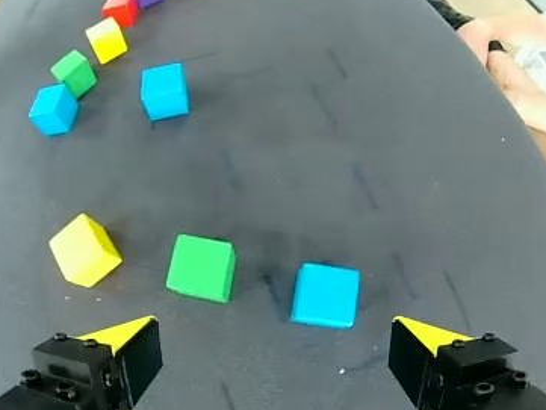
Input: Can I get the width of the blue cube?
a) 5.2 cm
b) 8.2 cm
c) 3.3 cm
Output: c) 3.3 cm
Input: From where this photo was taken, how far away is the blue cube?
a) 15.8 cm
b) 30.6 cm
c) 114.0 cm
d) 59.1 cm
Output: a) 15.8 cm
